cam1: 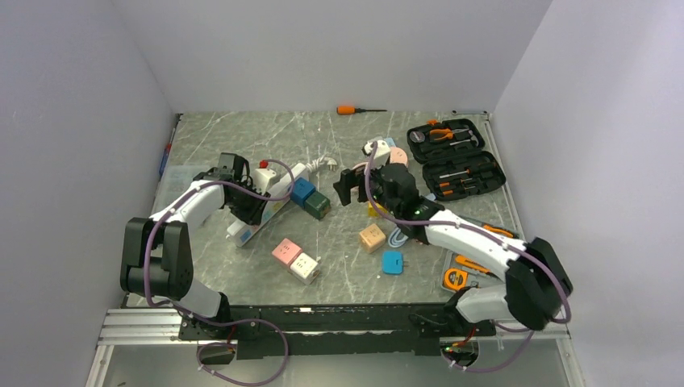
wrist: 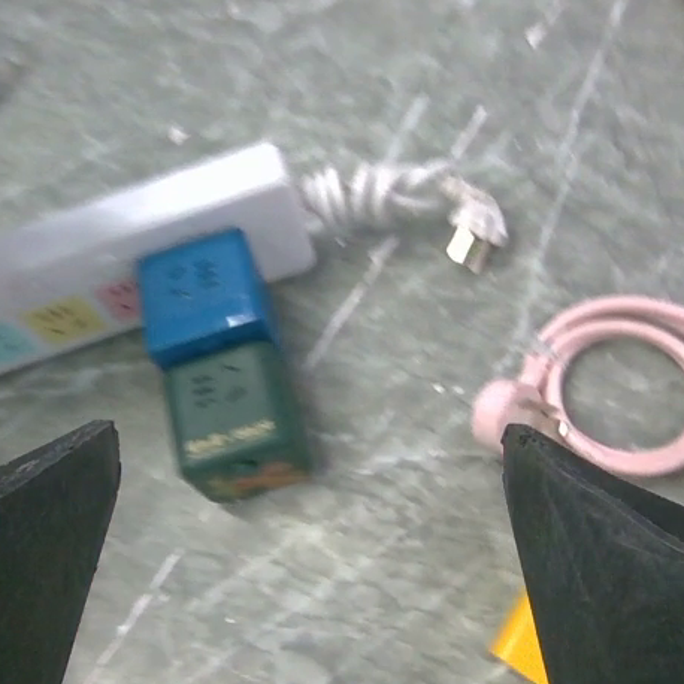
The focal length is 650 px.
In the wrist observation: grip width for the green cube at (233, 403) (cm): 6
